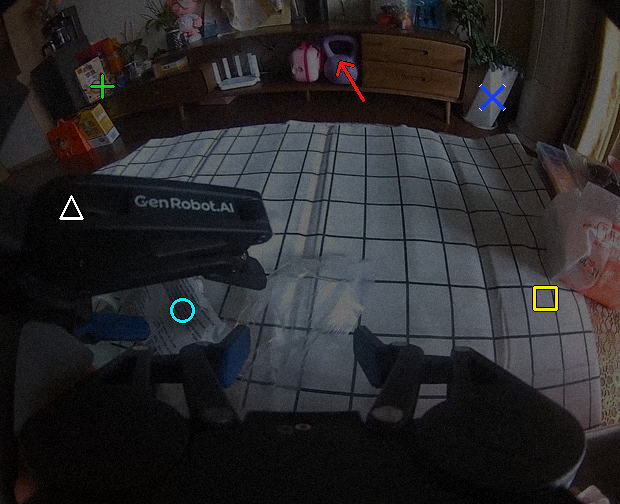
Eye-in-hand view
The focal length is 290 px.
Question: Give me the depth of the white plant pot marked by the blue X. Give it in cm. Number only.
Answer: 106.0

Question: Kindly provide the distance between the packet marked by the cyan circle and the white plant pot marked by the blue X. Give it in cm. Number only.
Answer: 162.3

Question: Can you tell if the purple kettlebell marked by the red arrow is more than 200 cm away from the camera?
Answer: no

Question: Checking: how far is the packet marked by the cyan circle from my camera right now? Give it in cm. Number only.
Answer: 20.1

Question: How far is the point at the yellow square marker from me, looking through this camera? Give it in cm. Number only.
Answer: 20.0

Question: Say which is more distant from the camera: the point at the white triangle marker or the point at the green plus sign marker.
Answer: point at the green plus sign marker

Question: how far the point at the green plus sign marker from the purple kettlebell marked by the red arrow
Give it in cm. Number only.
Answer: 168.4

